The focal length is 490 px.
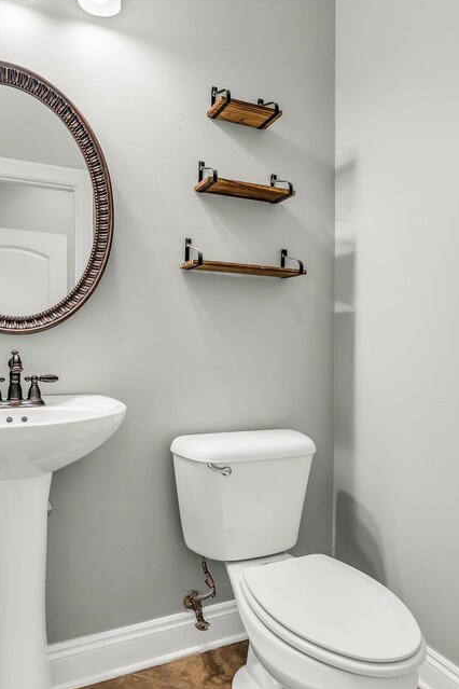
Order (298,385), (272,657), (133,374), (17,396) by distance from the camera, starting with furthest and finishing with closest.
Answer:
(298,385) > (133,374) > (17,396) > (272,657)

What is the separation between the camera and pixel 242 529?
58.1 inches

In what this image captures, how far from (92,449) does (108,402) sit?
0.66ft

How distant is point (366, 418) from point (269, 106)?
1146 millimetres

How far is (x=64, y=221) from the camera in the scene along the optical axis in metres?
1.42

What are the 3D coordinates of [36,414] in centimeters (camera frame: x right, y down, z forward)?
(-49, 18, 122)

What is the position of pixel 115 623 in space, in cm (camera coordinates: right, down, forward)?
(-36, 88, 153)

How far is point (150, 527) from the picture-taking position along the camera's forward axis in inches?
62.3

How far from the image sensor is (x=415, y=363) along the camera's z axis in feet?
5.10

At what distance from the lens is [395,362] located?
64.1 inches

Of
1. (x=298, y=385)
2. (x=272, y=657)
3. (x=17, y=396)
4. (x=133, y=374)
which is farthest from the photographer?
(x=298, y=385)

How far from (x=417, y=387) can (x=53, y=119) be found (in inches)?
53.6

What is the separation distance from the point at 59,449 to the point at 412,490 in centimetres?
108

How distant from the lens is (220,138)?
5.50 feet

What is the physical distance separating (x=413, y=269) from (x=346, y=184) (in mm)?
476

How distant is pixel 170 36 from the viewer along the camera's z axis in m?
1.59

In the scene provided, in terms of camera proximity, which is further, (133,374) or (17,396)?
(133,374)

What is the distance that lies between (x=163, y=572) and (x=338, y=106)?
180 centimetres

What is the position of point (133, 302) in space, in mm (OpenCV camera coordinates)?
(-309, -133, 1544)

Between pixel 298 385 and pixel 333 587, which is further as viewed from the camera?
pixel 298 385

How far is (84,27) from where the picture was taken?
146 centimetres

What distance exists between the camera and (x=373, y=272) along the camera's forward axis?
173 centimetres

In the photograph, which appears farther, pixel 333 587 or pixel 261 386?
pixel 261 386
